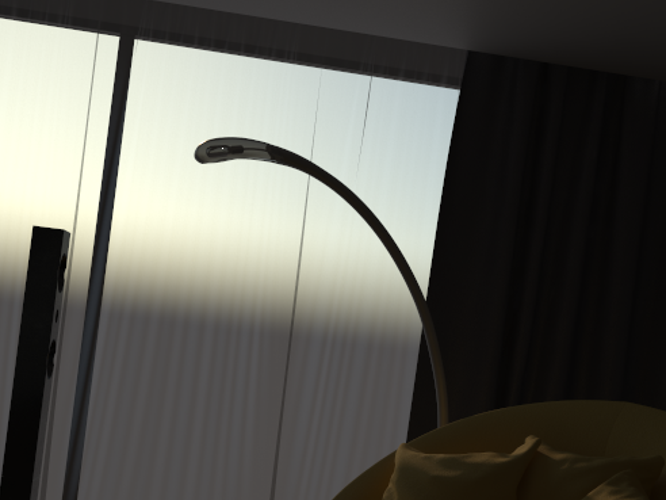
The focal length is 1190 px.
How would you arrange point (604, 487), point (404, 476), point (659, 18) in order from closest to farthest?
point (604, 487) → point (404, 476) → point (659, 18)

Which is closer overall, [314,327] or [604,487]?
[604,487]

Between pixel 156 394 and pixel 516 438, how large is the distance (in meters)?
2.01

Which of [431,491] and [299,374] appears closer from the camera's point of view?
[431,491]

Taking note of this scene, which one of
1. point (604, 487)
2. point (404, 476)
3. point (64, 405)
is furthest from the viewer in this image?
point (64, 405)

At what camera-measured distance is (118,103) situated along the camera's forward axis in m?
5.81

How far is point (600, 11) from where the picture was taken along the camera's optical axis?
15.5 feet

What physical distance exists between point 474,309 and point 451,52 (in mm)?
1330

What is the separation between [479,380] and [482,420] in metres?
1.02

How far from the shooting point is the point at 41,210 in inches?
225

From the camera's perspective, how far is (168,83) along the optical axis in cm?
586

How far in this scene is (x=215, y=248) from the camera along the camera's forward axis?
19.0 feet

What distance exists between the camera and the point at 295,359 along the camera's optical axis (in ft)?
19.1

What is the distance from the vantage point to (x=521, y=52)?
5.46 meters

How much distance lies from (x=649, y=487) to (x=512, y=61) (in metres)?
2.47

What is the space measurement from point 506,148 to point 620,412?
176cm

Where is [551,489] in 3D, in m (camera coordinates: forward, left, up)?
(3.95, -0.73, -0.80)

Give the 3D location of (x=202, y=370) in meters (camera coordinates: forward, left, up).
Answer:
(5.74, 0.63, -0.58)

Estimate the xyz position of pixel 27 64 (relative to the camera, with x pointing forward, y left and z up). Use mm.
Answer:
(5703, 1447, 876)

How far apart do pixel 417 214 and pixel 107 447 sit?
1915 millimetres

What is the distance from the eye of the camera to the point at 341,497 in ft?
14.2

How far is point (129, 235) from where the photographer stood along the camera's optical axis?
576cm

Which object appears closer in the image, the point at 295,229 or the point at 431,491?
the point at 431,491
